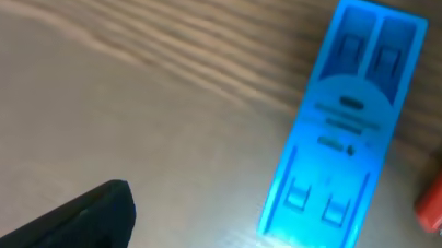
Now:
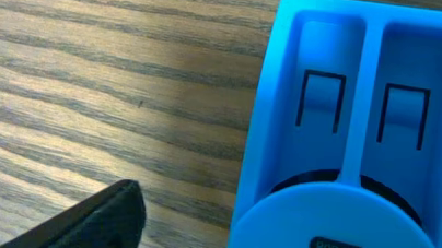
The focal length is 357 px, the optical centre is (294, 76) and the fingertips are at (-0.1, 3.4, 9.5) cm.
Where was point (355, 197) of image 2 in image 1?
[359, 81]
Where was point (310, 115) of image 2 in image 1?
[344, 53]
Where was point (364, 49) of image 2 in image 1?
[373, 29]
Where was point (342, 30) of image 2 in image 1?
[366, 17]
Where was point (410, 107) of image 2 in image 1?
[390, 58]
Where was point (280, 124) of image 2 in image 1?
[330, 59]
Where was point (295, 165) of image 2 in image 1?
[335, 72]
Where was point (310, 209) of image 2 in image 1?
[340, 85]
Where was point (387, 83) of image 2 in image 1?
[382, 45]
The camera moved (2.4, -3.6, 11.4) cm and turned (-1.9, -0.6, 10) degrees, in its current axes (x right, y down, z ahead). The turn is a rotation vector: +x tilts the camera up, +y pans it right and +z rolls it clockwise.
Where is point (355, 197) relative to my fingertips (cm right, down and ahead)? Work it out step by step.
Match in image 1: (359, 81)
Lens distortion: small
Corrected for the turn = (359, 81) rotated by (1.9, 0.6, -10) degrees = (362, 57)
Disparity in y = 57 - 197 = -140 px
Pixels from centre = 57 - 76 = -19 px
Depth = (focal length * move down - pixels from centre * move ahead) / disparity = (357 * (-3.6) - (-19) * 11.4) / (-140) = (-1285.2 - (-216.6)) / (-140) = -1068.6 / (-140) = 7.6 cm
Right of the camera = (x - centre x) * depth / focal length = (355 - 294) * 7.6 / 357 = 1.3 cm
Down from the camera = (y - centre y) * depth / focal length = (197 - 76) * 7.6 / 357 = 2.6 cm
Offset = (right, down, depth) - fingertips = (1.3, 2.6, 7.6) - (-0.1, 3.4, 9.5) = (1.4, -0.8, -1.9) cm
Is that point where the fingertips would close? maybe
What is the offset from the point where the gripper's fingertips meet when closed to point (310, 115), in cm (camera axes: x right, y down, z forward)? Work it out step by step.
Match in image 1: (344, 53)
Lens distortion: small
Corrected for the turn = (344, 53) rotated by (1.9, 0.6, -10) degrees = (342, 32)
Disparity in y = 32 - 115 = -83 px
Pixels from centre = 32 - 76 = -44 px
Depth = (focal length * move down - pixels from centre * move ahead) / disparity = (357 * (-3.6) - (-44) * 11.4) / (-83) = (-1285.2 - (-501.6)) / (-83) = -783.6 / (-83) = 9.4 cm
Right of the camera = (x - centre x) * depth / focal length = (310 - 294) * 9.4 / 357 = 0.4 cm
Down from the camera = (y - centre y) * depth / focal length = (115 - 76) * 9.4 / 357 = 1.0 cm
Offset = (right, down, depth) - fingertips = (0.4, 1.0, 9.4) - (-0.1, 3.4, 9.5) = (0.5, -2.4, -0.1) cm
Is that point where the fingertips would close? no
